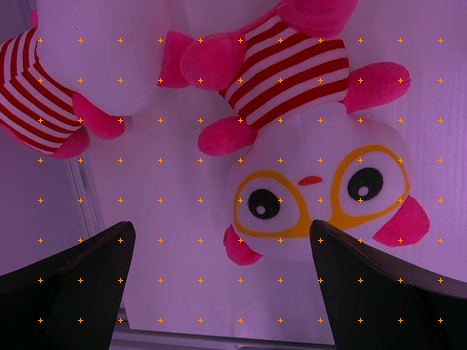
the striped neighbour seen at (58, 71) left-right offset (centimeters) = 11.6 left
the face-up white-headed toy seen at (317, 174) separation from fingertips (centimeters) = 6.8
